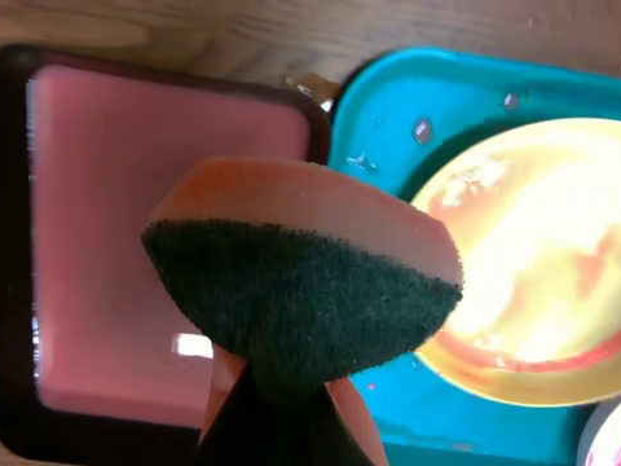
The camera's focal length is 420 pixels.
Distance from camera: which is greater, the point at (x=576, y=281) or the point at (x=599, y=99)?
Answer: The point at (x=576, y=281) is the more distant one.
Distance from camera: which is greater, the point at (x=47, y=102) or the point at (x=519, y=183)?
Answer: The point at (x=519, y=183) is the more distant one.
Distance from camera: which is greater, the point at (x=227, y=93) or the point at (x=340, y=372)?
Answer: The point at (x=227, y=93) is the more distant one.
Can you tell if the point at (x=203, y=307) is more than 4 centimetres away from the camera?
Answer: yes
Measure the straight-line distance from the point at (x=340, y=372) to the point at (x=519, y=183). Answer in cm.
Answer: Roughly 24.3 centimetres.
